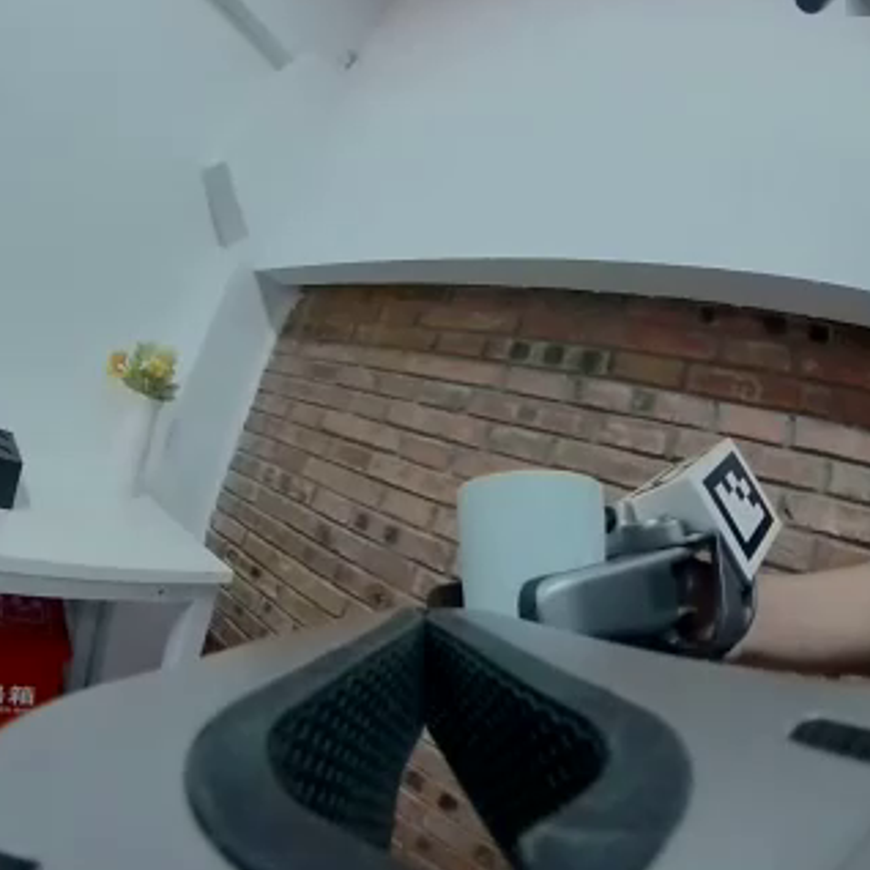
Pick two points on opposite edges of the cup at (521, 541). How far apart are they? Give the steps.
Physical size ≈ 6.9 cm
Edges: (458, 541), (603, 541)
Size in the image = 603 − 458 = 145 px
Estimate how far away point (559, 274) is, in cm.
67.3
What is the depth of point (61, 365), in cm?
81.3
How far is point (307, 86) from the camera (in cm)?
101.3
